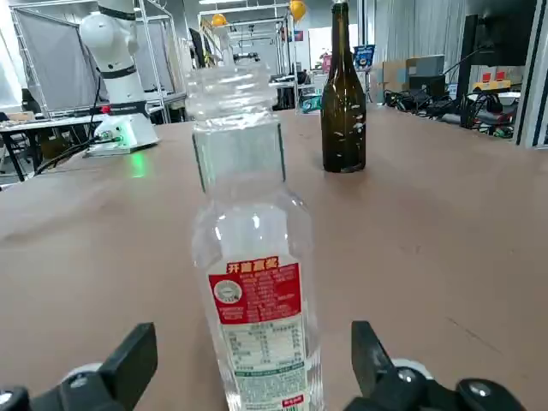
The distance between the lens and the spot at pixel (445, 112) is 117.9cm.
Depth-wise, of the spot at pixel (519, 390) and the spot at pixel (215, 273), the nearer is the spot at pixel (215, 273).
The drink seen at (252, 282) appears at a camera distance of 14.8cm.
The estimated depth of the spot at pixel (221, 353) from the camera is 17.0cm.
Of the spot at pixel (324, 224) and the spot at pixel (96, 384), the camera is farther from the spot at pixel (324, 224).
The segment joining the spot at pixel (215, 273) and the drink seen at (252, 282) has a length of 1.7cm.
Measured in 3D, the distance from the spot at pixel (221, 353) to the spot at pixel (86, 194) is 64.0cm.
